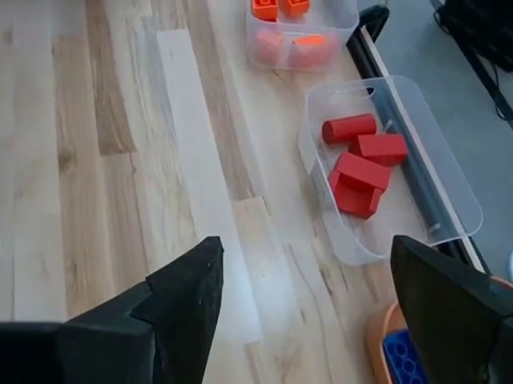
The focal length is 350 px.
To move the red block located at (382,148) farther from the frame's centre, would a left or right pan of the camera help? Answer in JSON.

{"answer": "left"}

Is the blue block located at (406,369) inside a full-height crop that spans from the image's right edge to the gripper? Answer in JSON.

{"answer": "yes"}

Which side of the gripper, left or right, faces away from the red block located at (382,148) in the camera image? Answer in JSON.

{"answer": "left"}

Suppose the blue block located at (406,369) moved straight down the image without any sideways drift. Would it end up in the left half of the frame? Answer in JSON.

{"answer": "no"}

